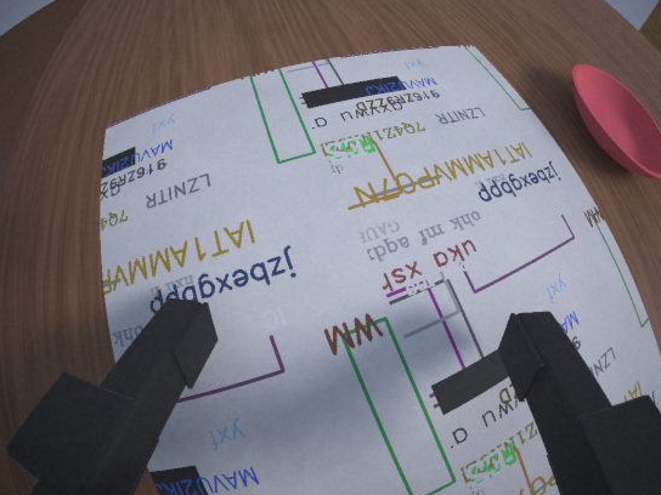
distance camera the bowl at (x=620, y=123)
Tell me briefly.
The bowl at (x=620, y=123) appears at a camera distance of 135 millimetres.

Q: distance between the surface at (x=418, y=33) and the bowl at (x=620, y=123)? Tell me briefly.
As the crow flies, the surface at (x=418, y=33) to the bowl at (x=620, y=123) is 148 millimetres.

In the actual world, the surface at (x=422, y=308) is how far from the surface at (x=369, y=50)? Tell me briefly.
The Euclidean distance from the surface at (x=422, y=308) to the surface at (x=369, y=50) measures 131 millimetres.

Compute the norm of the vector from the surface at (x=256, y=233) to the surface at (x=316, y=329). Tell me briefly.
Straight-line distance, the surface at (x=256, y=233) to the surface at (x=316, y=329): 37 millimetres.

